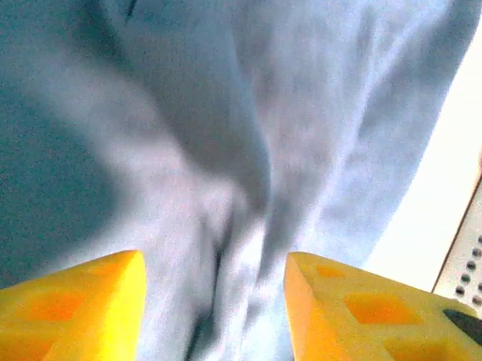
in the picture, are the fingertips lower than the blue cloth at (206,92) yes
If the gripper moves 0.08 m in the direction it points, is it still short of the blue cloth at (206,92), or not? no
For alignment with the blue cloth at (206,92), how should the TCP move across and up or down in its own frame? 0.003 m left; 0.033 m up
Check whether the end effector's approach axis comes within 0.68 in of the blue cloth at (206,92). no
